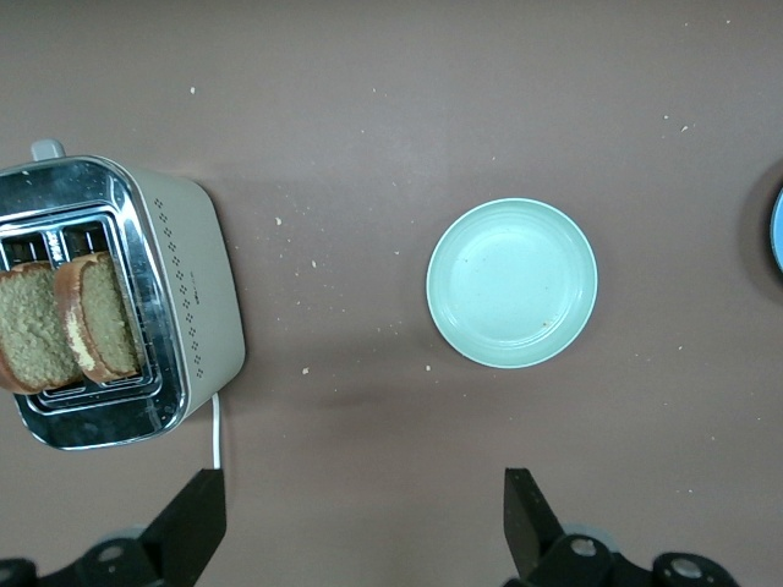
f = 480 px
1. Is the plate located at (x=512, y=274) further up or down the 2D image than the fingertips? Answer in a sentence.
The plate located at (x=512, y=274) is further up in the 2D image.
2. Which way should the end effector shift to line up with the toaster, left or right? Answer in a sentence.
It's left for the toaster.
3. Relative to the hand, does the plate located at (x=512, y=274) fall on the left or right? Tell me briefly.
My answer: right.
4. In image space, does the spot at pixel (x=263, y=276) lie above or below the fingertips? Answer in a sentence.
The spot at pixel (x=263, y=276) appears above the fingertips in the picture.
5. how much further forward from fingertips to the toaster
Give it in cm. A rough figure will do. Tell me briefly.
22cm along the approach axis.
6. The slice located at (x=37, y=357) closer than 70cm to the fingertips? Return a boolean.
true
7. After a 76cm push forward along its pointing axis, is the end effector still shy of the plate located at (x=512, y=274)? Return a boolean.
false
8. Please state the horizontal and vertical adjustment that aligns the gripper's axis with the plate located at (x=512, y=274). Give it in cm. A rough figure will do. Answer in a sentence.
Shift 15cm right and 6cm up.
